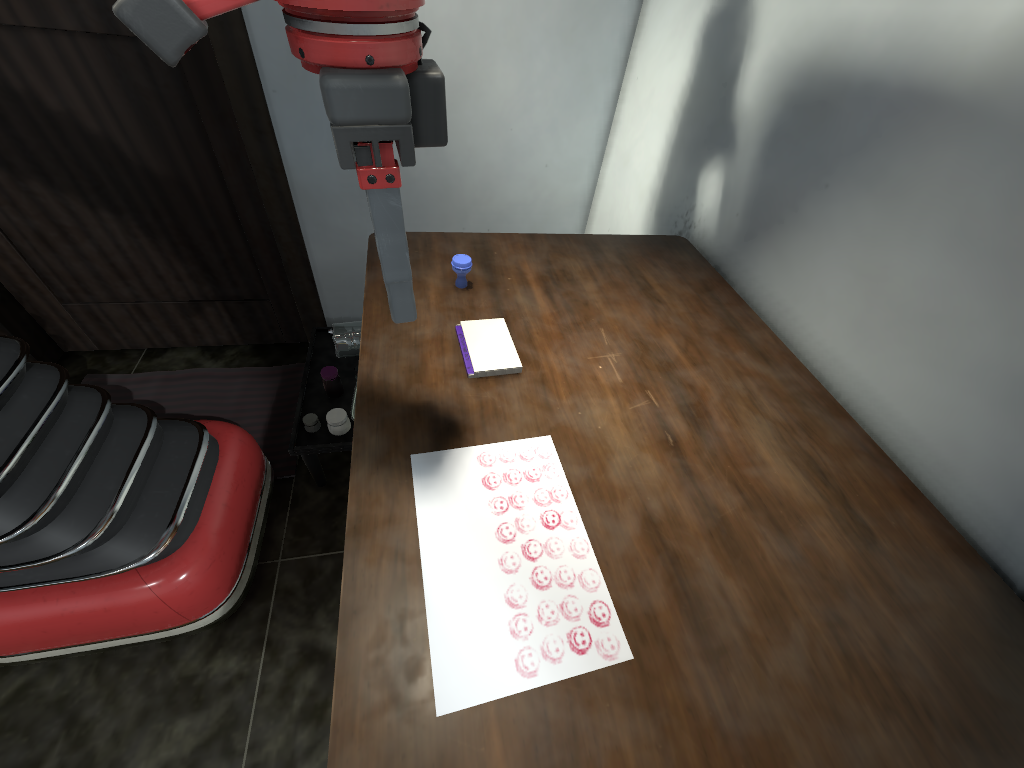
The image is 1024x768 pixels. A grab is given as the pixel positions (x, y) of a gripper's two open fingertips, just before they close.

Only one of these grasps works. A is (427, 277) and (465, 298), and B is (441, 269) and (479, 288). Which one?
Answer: B

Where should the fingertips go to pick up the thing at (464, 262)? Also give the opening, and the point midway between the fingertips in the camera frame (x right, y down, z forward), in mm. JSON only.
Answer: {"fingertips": [[444, 276], [477, 278]], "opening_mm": 49, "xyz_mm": [-75, -156, 609]}

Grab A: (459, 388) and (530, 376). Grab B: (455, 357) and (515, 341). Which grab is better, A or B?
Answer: B

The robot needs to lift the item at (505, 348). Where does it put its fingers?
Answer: [[451, 352], [519, 346]]

